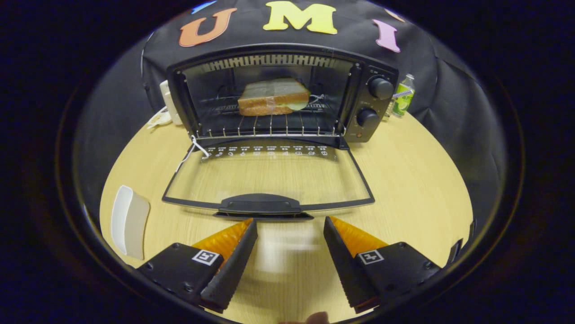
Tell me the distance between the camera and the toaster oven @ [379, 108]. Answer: approx. 178 millimeters
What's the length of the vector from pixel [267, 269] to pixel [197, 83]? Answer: approx. 300 millimeters
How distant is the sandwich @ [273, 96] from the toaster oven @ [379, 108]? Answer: approx. 163 millimeters
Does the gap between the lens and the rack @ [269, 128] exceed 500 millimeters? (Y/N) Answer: N
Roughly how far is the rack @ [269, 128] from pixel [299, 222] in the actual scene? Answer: approx. 158 millimeters
